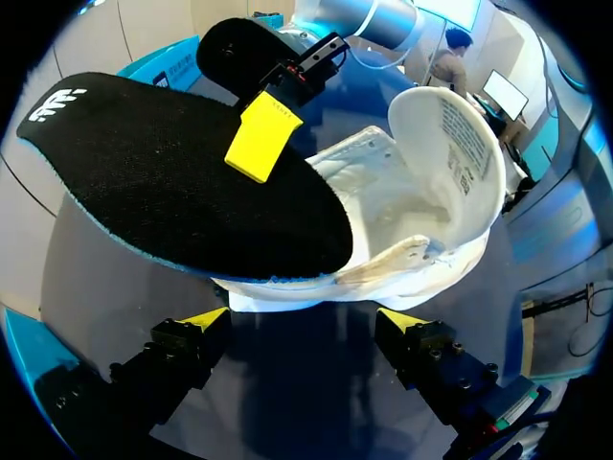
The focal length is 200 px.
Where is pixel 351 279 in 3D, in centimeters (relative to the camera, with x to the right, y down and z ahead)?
(2.3, 2.2, 9.7)

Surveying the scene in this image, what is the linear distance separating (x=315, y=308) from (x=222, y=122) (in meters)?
0.16

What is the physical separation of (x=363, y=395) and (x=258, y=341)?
0.370ft

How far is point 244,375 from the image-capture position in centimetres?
14.5

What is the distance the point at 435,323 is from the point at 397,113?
10.3cm

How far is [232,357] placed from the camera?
15.1 centimetres

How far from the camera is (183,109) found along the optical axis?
63mm

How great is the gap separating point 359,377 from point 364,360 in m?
0.02

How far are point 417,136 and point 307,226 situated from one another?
0.08 metres

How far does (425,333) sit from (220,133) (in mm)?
121

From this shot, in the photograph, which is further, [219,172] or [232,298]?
[232,298]

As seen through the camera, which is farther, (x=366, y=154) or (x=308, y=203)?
(x=366, y=154)

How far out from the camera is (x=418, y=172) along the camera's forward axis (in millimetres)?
115

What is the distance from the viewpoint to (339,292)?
101 millimetres

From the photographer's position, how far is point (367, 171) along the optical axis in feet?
0.43

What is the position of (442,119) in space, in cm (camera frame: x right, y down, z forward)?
(6.2, -5.2, 6.4)

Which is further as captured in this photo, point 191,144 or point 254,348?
point 254,348

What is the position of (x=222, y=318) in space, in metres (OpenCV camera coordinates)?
(-0.041, 0.042, 0.090)

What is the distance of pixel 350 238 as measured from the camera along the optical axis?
0.357ft

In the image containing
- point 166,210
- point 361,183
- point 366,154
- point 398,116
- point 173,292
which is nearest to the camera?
point 166,210

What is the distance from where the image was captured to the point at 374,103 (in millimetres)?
330

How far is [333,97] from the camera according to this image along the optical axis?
32.7cm

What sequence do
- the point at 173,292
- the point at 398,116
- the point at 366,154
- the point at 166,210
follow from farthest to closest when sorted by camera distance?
1. the point at 173,292
2. the point at 366,154
3. the point at 398,116
4. the point at 166,210
